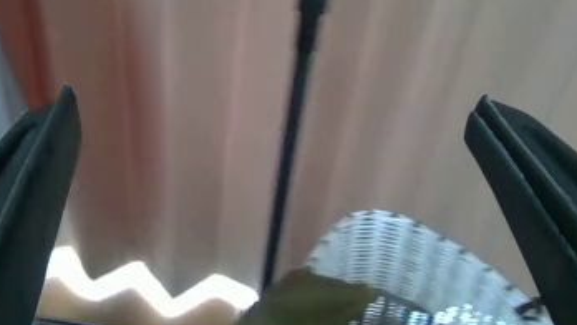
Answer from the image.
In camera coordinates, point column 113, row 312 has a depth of 1.11 m.
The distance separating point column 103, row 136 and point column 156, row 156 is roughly 0.10 m.
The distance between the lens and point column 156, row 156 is 0.99 m.
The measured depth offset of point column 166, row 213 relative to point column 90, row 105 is 0.19 m.
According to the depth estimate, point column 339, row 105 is 0.95 m from the camera.
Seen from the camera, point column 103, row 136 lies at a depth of 0.95 m.
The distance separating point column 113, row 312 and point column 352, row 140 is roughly 0.61 m.
